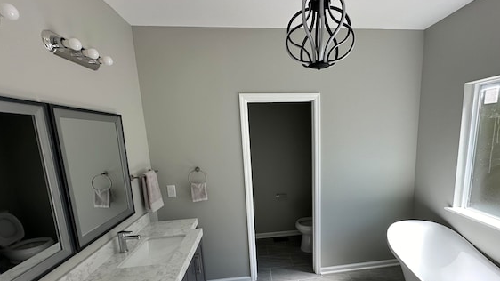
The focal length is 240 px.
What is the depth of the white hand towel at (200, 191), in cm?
248.2
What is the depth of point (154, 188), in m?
2.172
